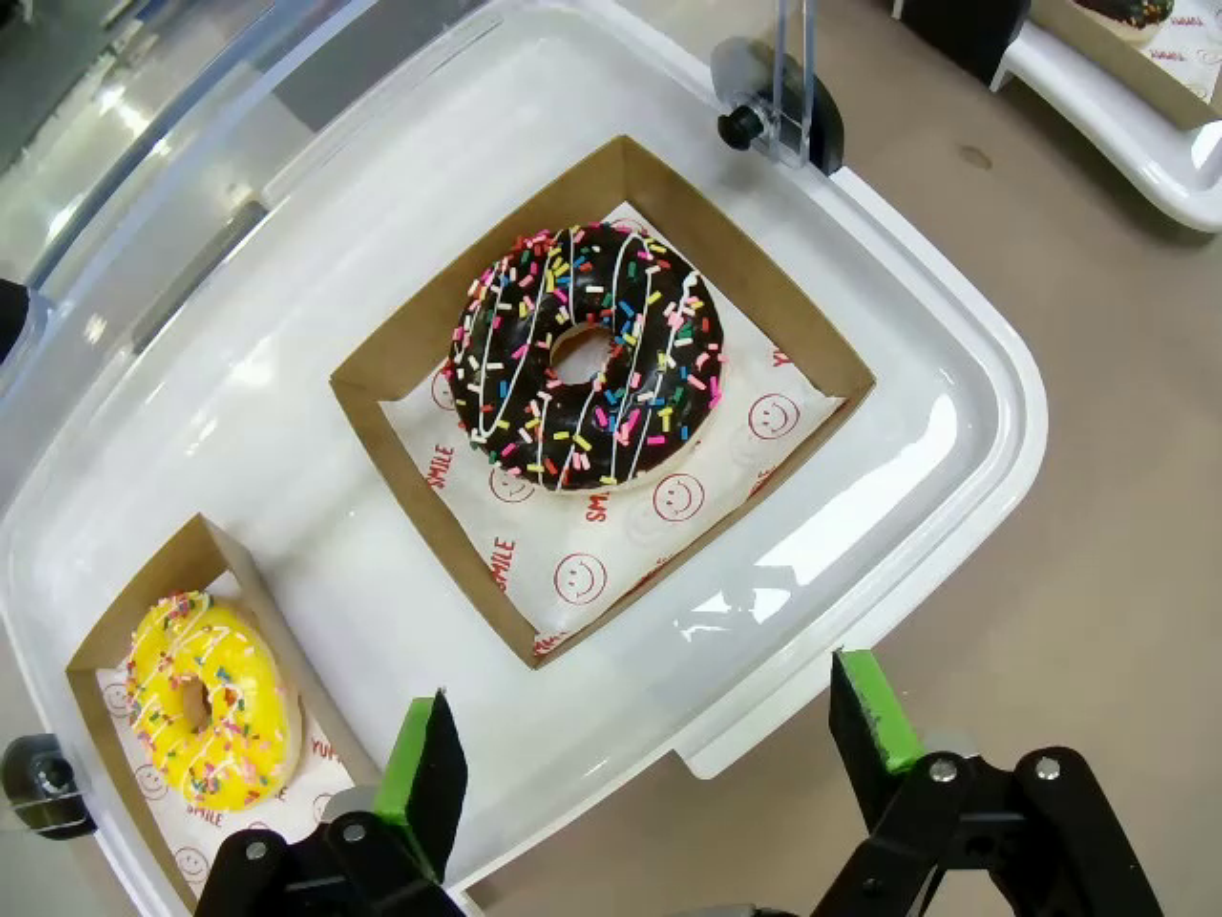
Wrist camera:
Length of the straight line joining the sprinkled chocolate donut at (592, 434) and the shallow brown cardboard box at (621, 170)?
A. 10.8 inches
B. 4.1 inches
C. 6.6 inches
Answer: B
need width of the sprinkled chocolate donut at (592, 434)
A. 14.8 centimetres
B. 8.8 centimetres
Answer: B
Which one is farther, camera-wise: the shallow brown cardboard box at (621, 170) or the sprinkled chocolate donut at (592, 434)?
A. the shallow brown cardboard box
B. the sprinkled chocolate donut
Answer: A
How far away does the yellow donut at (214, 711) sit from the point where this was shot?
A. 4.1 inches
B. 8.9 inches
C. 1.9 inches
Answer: B
